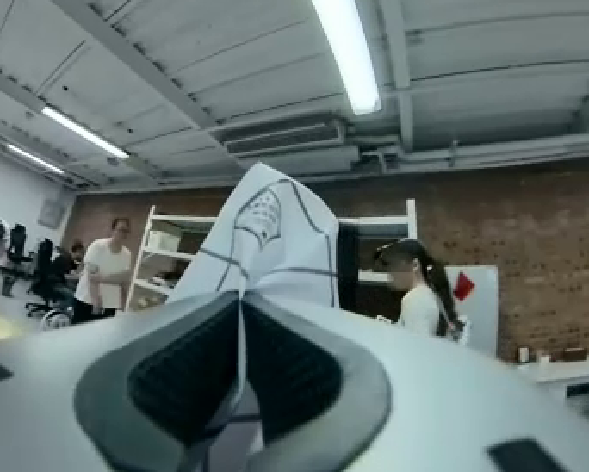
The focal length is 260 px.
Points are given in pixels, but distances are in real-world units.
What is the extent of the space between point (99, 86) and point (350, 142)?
2.624 meters

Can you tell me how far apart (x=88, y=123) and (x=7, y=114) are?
67.57 inches

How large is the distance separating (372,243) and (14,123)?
5.506m

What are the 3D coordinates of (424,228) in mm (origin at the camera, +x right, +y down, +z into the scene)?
(1239, -34, 2440)

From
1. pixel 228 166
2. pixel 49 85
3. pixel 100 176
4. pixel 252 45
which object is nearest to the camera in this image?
pixel 252 45

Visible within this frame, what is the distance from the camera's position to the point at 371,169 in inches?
101.10

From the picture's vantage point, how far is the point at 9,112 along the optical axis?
2.150 m

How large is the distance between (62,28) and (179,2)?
1151mm

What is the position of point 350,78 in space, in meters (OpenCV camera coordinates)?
(0.362, -0.900, 1.337)

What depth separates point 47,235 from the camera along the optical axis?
4.089m

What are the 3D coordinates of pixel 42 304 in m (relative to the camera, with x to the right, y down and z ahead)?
(-3.797, 1.343, 2.992)

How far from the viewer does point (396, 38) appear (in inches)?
47.79

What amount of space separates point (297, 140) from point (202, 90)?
101.0cm

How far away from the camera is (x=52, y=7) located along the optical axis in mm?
788

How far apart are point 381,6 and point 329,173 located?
1870 millimetres

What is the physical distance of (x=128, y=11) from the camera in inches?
43.34

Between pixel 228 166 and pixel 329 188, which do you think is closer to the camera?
pixel 329 188

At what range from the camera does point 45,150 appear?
123.12 inches

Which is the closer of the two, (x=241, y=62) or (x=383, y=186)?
(x=241, y=62)

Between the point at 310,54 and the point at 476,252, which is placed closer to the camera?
the point at 310,54

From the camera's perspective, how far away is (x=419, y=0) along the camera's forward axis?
1068mm

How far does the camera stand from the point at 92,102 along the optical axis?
6.834 feet

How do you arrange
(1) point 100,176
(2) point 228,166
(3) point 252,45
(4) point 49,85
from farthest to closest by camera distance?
(1) point 100,176
(2) point 228,166
(4) point 49,85
(3) point 252,45
